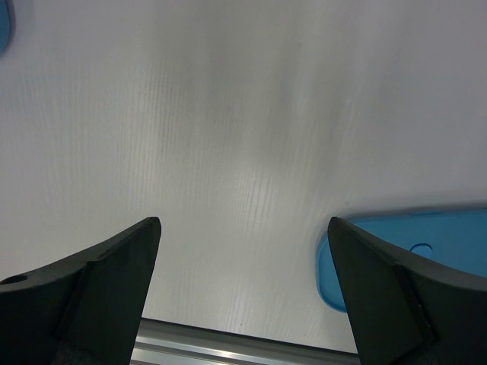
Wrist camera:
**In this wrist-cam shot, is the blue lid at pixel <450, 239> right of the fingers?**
yes

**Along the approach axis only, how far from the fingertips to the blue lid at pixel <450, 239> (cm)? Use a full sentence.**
Counting only the direction the gripper points, the blue lid at pixel <450, 239> is ahead of the jaw tips by 5.0 cm.

